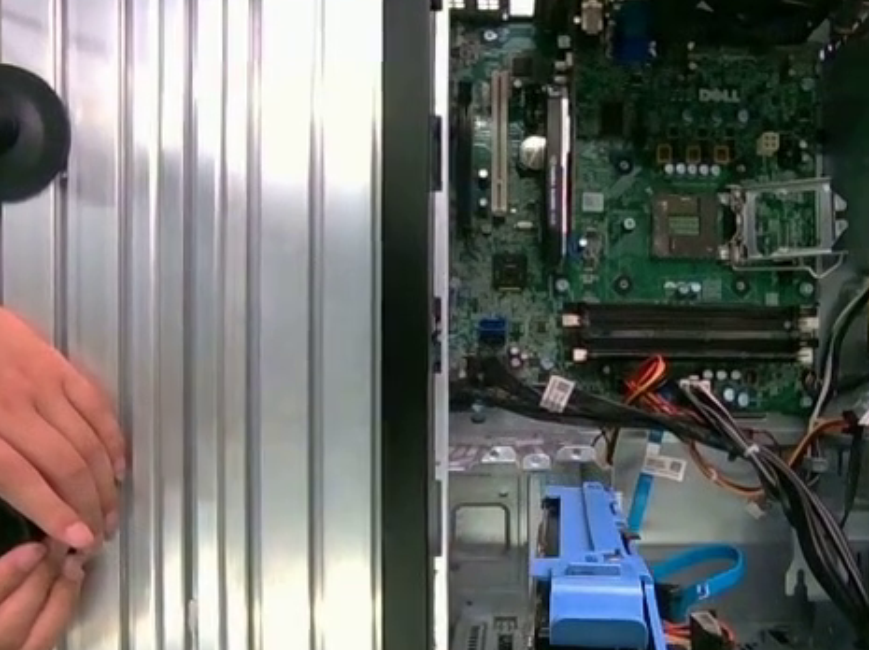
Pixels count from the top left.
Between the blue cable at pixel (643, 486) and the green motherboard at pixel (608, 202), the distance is 17.8 cm.
